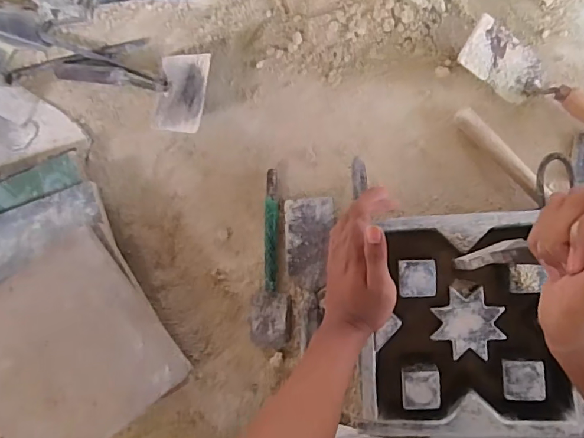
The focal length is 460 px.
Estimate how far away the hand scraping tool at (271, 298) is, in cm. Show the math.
Edges: (269, 170), (269, 351)
Real size across the view: about 25.2 cm
Size in pixels = 351 - 170 = 181 px
Distance from the camera = focal length * real size / size in pixels = 460 * 25.2 / 181 = 64.0 cm
